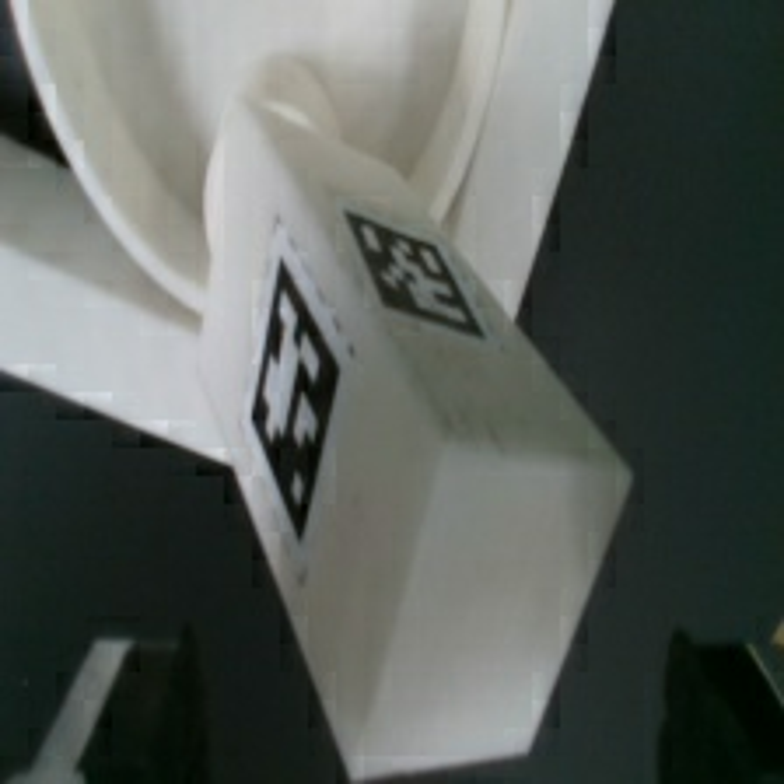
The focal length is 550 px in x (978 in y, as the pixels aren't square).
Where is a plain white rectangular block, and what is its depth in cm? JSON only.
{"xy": [435, 512], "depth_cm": 7.0}
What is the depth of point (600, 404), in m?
0.19
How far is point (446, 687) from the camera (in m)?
0.08
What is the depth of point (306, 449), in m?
0.09
